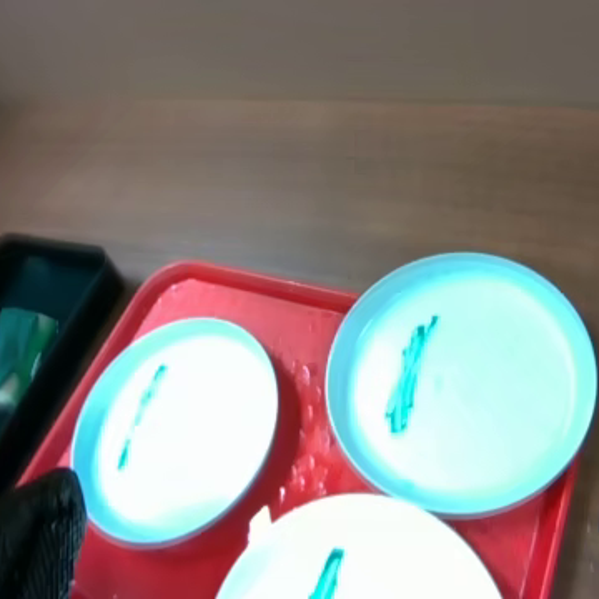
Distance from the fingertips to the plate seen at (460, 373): thirty-one centimetres.
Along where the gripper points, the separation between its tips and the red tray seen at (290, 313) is thirty-six centimetres.
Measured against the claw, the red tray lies left.
